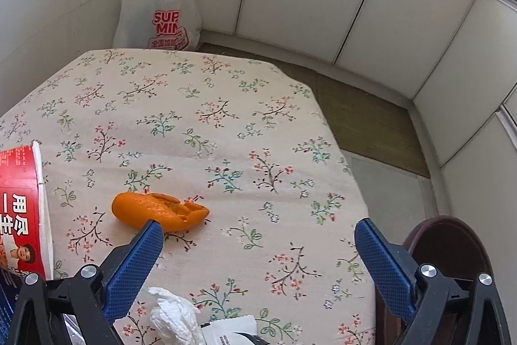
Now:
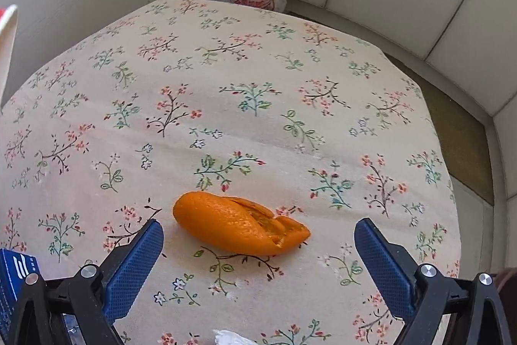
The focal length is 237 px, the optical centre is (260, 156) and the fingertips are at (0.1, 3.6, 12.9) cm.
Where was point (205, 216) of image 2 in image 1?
[132, 207]
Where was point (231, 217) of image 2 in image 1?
[149, 204]
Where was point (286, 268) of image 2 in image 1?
[198, 240]
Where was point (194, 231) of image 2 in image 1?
[127, 220]
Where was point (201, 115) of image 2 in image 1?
[125, 143]
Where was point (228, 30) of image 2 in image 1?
[141, 73]
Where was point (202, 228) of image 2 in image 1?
[131, 216]
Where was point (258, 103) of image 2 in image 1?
[165, 127]
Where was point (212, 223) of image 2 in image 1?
[136, 210]
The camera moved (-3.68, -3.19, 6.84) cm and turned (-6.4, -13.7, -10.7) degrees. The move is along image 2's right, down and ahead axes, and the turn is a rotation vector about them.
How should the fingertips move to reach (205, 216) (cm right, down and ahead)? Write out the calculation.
In image 1: (132, 207)
Lens distortion: large, but it mostly cancels out here
With the camera's turn undone = (132, 207) rotated by (6.4, 13.7, 10.7) degrees = (195, 159)
Disparity in y = 159 − 216 = -57 px
Pixels from centre = 159 − 156 = 3 px
Depth = (focal length × move down − pixels from centre × move ahead) ÷ disparity = (237 × (-3.19) − 3 × 6.84) ÷ (-57) = (-756.03 − 20.52) ÷ (-57) = -776.55 ÷ (-57) = 13.6 cm
Right of the camera ≈ -3.3 cm
Down from the camera ≈ 3.6 cm
Offset = (right, down, depth) − fingertips = (-3.3, 3.6, 13.6) − (0.1, 3.6, 12.9) = (-3.4, 0.0, 0.7) cm
Would the fingertips close on that exact spot? maybe
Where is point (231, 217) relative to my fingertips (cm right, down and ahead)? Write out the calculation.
In image 1: (149, 204)
Lens distortion: large, but it mostly cancels out here
With the camera's turn undone = (149, 204) rotated by (6.4, 13.7, 10.7) degrees = (209, 160)
Disparity in y = 160 − 217 = -57 px
Pixels from centre = 160 − 156 = 4 px
Depth = (focal length × move down − pixels from centre × move ahead) ÷ disparity = (237 × (-3.19) − 4 × 6.84) ÷ (-57) = (-756.03 − 27.36) ÷ (-57) = -783.39 ÷ (-57) = 13.7 cm
Right of the camera = (x − centre x) × depth ÷ focal length = (231 − 260) × 13.7 ÷ 237 = -1.7 cm
Down from the camera = (y − centre y) × depth ÷ focal length = (217 − 156) × 13.7 ÷ 237 = 3.5 cm
Offset = (right, down, depth) − fingertips = (-1.7, 3.5, 13.7) − (0.1, 3.6, 12.9) = (-1.8, -0.1, 0.8) cm
Would the fingertips close on that exact spot? maybe
